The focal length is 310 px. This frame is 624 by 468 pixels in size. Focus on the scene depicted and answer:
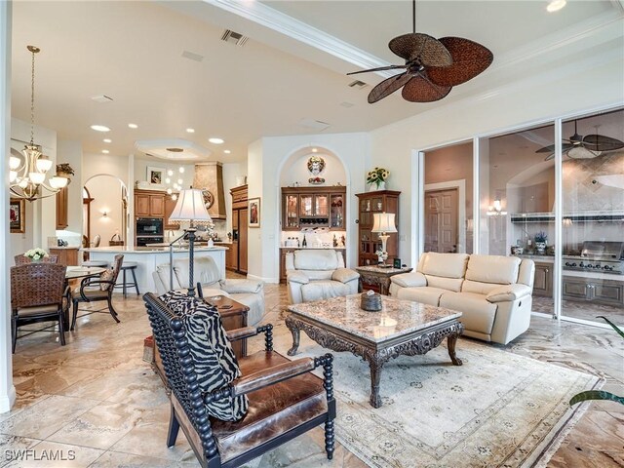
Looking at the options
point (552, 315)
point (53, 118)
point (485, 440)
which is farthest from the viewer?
point (53, 118)

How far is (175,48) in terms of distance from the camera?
11.8 feet

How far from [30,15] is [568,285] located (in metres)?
7.20

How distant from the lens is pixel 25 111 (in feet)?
18.3

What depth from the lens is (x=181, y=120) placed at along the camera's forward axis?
6.00m

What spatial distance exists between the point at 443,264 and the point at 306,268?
202 centimetres

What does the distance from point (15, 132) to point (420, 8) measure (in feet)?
23.7

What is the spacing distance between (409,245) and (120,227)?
1043 cm

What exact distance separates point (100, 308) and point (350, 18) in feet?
17.5

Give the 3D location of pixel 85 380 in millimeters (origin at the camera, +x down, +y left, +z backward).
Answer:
(1195, 1846, -2518)

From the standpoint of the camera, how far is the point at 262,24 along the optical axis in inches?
119

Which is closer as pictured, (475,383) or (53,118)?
(475,383)

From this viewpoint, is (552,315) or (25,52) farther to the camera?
(552,315)

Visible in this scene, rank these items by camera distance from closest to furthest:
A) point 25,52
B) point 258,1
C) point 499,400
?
1. point 499,400
2. point 258,1
3. point 25,52

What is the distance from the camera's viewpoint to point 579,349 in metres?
3.20

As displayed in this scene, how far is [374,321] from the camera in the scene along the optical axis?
8.46 ft

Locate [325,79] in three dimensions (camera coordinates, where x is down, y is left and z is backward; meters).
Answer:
(-2.19, -0.19, -4.39)

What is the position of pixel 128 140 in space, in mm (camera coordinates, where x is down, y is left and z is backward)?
(-2225, 4391, -7387)

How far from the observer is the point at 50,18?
3.08 metres

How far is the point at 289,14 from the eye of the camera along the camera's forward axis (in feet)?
10.1

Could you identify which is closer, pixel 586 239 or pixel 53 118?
pixel 586 239

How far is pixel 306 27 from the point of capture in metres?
3.26

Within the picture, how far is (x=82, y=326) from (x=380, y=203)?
5.10 m
